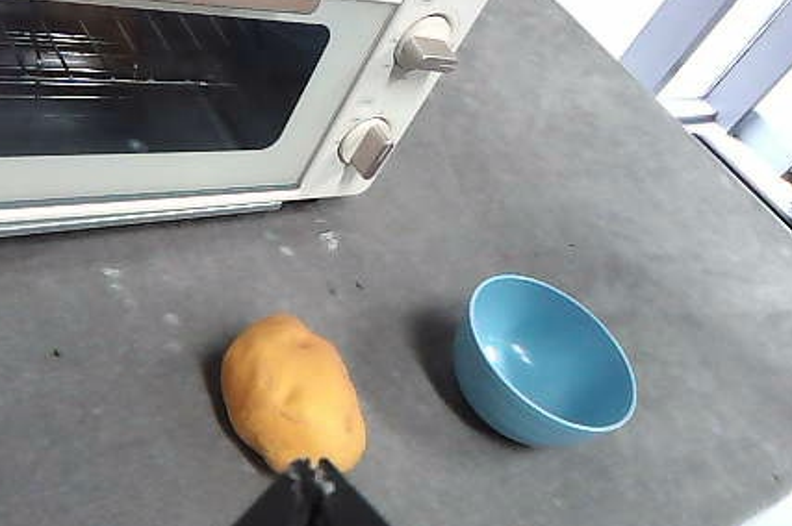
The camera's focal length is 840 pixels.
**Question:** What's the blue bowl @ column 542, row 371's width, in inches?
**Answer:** 4.6 inches.

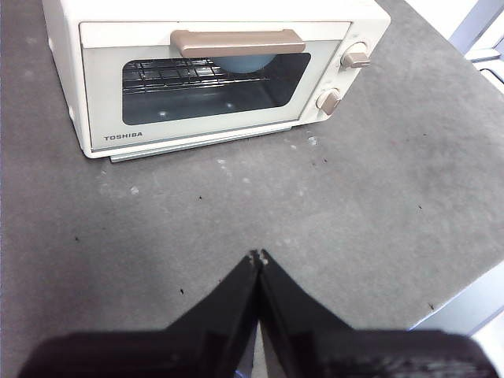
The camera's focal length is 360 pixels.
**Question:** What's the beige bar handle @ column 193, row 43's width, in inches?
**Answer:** 0.9 inches.

